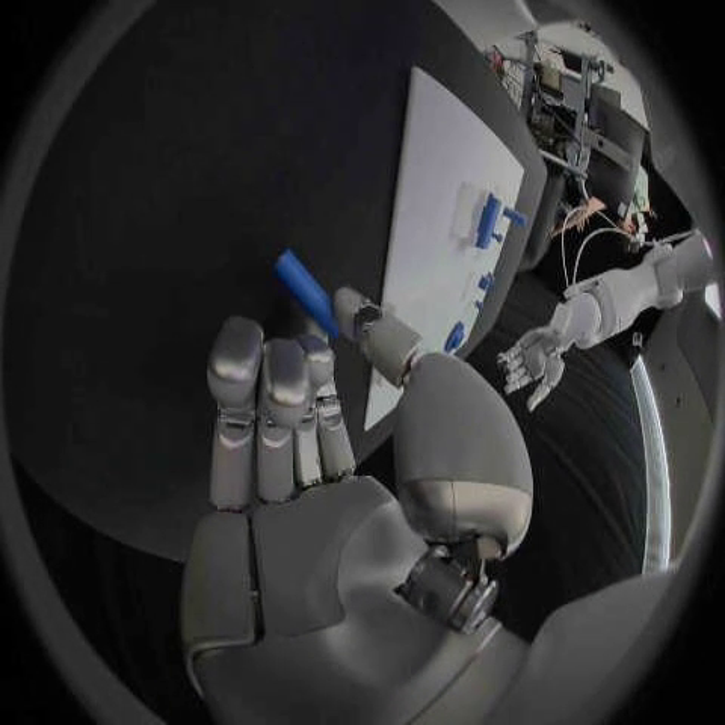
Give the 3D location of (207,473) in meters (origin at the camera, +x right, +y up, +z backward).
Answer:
(-0.160, -0.096, -0.170)

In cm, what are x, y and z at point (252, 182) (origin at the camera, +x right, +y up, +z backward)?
(-5.7, 7.8, -8.5)

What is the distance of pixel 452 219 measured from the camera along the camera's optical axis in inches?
7.97

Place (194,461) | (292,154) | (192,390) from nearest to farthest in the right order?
1. (292,154)
2. (192,390)
3. (194,461)

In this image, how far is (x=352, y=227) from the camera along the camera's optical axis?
141 millimetres

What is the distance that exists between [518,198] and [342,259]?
0.459 m

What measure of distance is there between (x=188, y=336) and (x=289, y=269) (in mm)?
75

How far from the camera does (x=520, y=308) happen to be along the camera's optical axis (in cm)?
147.3

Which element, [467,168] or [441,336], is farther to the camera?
[441,336]

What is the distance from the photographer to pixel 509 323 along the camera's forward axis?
1.337 m

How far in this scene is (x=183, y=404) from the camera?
0.391ft

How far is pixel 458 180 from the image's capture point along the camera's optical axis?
6.81 inches

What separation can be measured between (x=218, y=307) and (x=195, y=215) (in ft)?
0.157

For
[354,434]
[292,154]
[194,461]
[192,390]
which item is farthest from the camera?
[354,434]

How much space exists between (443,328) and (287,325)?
0.290 metres

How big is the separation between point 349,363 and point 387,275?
8.8 cm

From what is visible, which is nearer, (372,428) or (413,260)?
(413,260)

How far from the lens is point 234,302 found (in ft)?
0.378

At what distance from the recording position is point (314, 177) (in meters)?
0.104

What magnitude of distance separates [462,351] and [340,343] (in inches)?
19.82

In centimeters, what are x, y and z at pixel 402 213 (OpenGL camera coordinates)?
(3.9, 10.2, -15.6)

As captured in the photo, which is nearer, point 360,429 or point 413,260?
point 413,260

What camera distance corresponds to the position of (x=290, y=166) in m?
0.093
